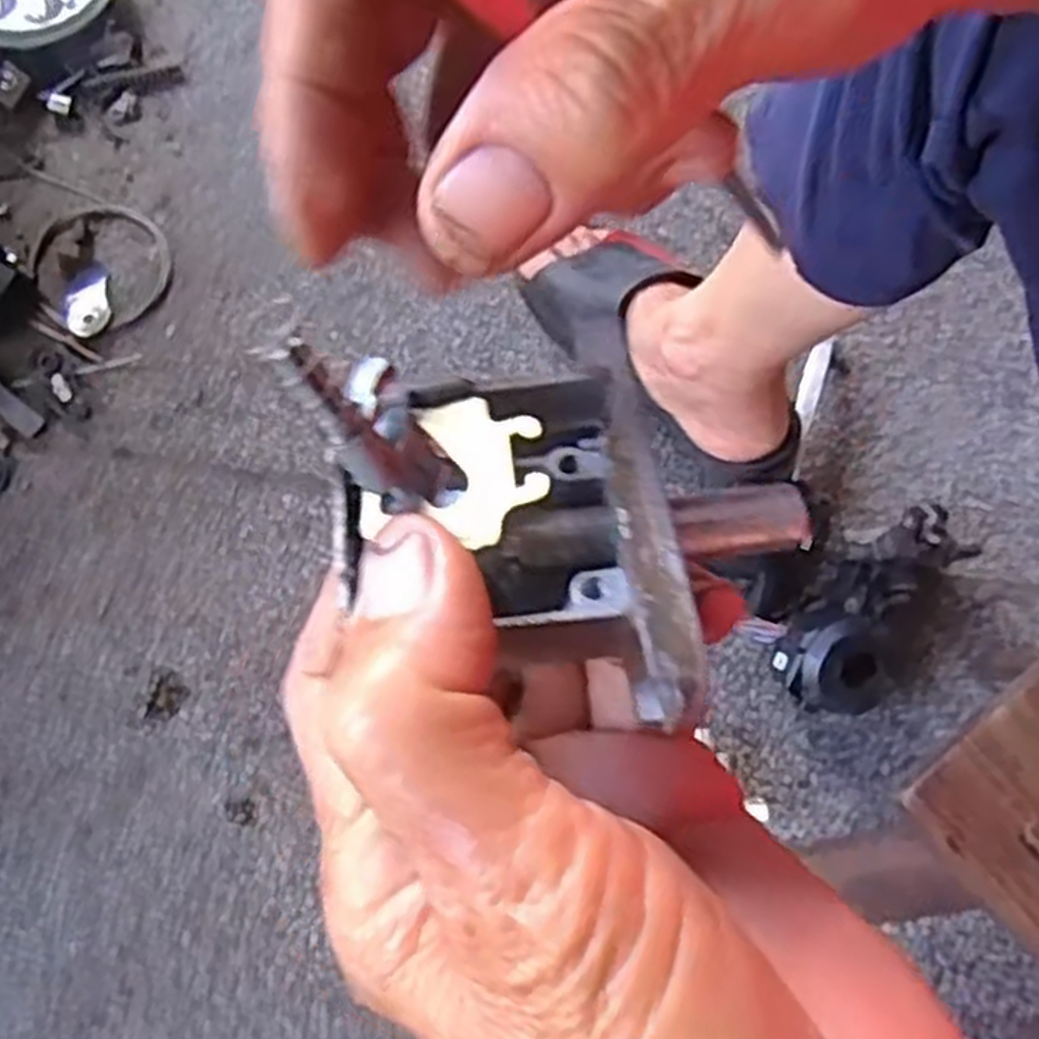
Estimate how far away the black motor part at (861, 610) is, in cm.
62.0
